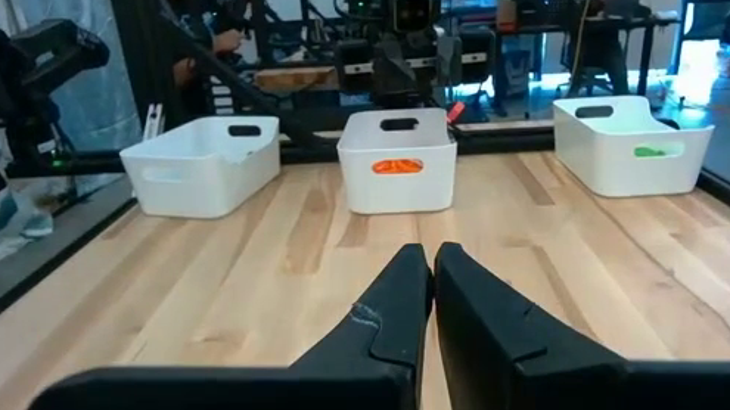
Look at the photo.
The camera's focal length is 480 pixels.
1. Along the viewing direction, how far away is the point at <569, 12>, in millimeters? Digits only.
3320
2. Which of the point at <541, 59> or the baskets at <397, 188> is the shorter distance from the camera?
baskets at <397, 188>
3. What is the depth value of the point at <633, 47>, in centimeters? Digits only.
365.3
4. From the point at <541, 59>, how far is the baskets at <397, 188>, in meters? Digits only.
3.404
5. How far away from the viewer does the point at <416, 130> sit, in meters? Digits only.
0.718
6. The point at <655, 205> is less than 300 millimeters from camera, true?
No
